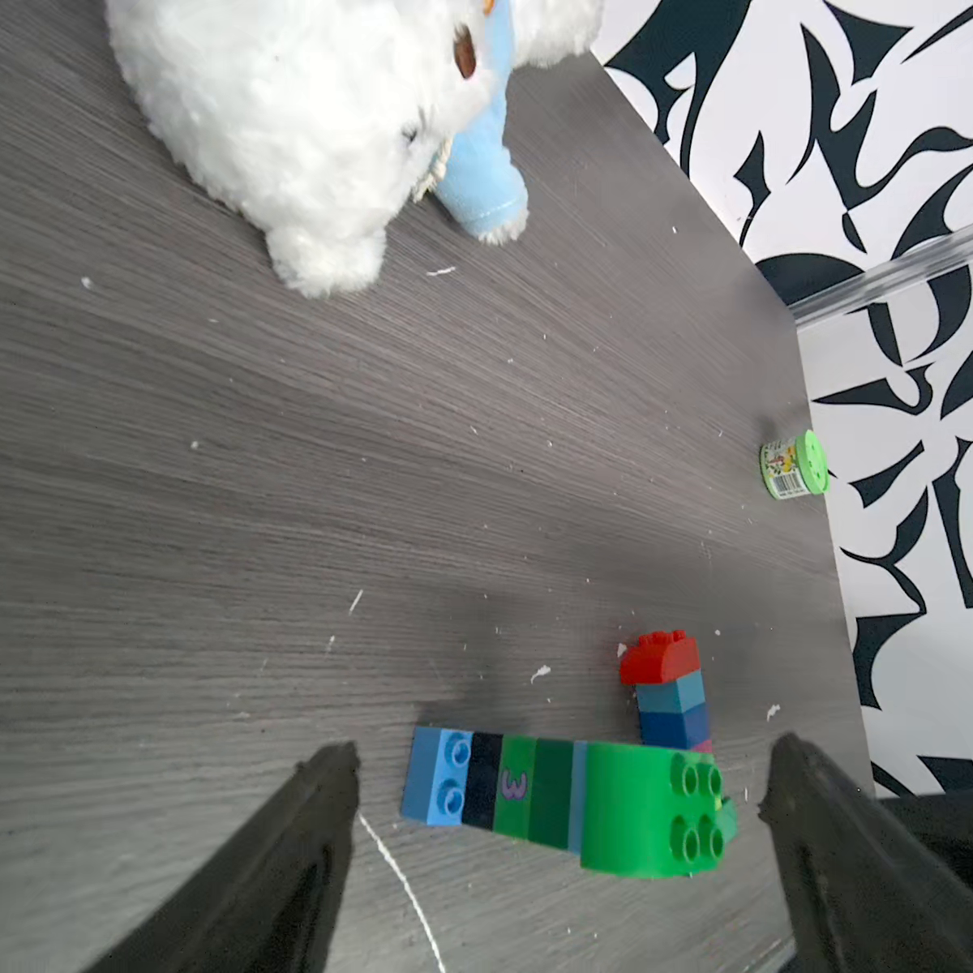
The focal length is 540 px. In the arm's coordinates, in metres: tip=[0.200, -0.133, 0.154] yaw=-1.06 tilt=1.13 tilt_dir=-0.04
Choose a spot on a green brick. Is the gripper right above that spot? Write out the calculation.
Green brick: pixel (556, 752)
Where the gripper would land: (241, 750)
Error right in the image ≈ 0.071 m
Error up in the image ≈ 0.000 m
Image right, in the arm's axes = (cos(yaw), sin(yaw)) = (cos(-1.06), sin(-1.06)) = (0.489, -0.872)
Image up, in the arm's axes = (-sin(yaw), cos(yaw)) = (0.872, 0.489)
Move = error right · image right + error up · image up = 0.071 · (0.489, -0.872) + 0.000 · (0.872, 0.489) = (0.035, -0.062) m
Target = tip + move = (0.200, -0.133) + (0.035, -0.062) = (0.235, -0.195) m
Length of the move = √(0.035² + (-0.062)²) = 0.071 m
Lined up (within 0.02 m)? 0.071 ≥ 0.02, so no
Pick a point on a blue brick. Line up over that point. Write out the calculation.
Blue brick: pixel (443, 747)
Where the gripper would land: (241, 750)
Error right in the image ≈ 0.066 m
Error up in the image ≈ 0.000 m
Image right, in the arm's axes = (cos(yaw), sin(yaw)) = (cos(-1.06), sin(-1.06)) = (0.489, -0.872)
Image up, in the arm's axes = (-sin(yaw), cos(yaw)) = (0.872, 0.489)
Move = error right · image right + error up · image up = 0.066 · (0.489, -0.872) + 0.000 · (0.872, 0.489) = (0.032, -0.058) m
Target = tip + move = (0.200, -0.133) + (0.032, -0.058) = (0.232, -0.191) m
Length of the move = √(0.032² + (-0.058)²) = 0.066 m
Lined up already (within 0.02 m)? 0.066 ≥ 0.02, so no
